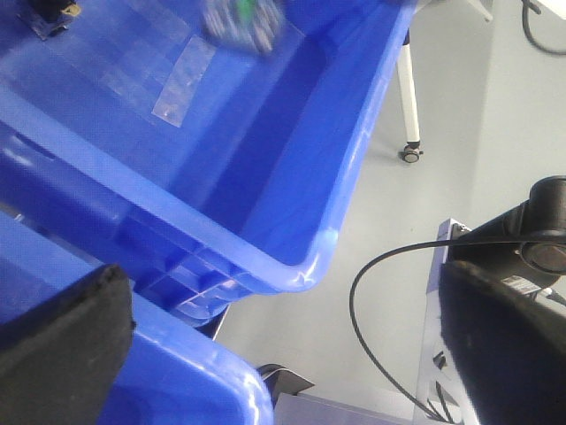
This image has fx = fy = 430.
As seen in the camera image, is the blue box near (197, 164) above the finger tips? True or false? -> True.
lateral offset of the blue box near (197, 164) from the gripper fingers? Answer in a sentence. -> To line the gripper up with the blue box near (197, 164), it needs to move 8.0 centimeters left.
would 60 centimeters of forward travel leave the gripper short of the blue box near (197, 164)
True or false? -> False.
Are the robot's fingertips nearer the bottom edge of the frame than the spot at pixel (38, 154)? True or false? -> True.
